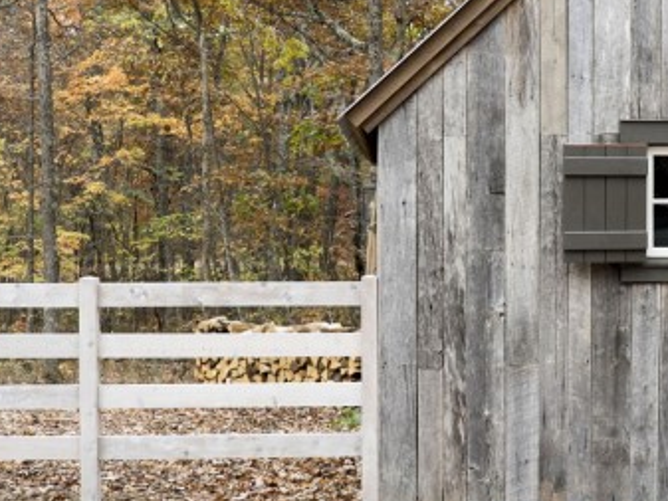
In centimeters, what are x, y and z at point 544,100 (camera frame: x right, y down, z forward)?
(148, -106, 658)

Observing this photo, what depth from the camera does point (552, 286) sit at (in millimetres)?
6592

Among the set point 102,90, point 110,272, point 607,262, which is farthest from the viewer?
point 110,272

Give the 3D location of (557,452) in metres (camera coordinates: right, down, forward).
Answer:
(1.58, 1.43, 6.60)

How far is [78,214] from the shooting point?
21.3 metres

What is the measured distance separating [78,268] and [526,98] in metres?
17.2

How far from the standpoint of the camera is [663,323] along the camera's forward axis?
6573 millimetres

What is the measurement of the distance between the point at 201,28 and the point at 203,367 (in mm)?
7458

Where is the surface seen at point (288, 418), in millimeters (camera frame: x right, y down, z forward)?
(-527, 2013, 11524)

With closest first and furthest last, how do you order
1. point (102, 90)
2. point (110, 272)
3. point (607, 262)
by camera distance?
1. point (607, 262)
2. point (102, 90)
3. point (110, 272)

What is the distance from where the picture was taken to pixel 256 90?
1819 centimetres

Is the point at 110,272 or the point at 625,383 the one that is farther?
the point at 110,272

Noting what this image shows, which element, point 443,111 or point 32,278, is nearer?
point 443,111

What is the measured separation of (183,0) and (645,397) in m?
14.4

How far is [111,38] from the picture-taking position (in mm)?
19863

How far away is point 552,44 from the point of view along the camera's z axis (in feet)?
21.6

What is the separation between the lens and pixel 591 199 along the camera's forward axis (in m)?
6.43

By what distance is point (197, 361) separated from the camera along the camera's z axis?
46.9 ft

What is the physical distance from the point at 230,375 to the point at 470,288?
6386 mm

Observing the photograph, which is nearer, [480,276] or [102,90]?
[480,276]

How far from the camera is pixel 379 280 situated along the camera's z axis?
21.7 feet

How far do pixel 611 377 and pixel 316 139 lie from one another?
786 cm

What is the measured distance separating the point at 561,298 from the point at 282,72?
44.4ft
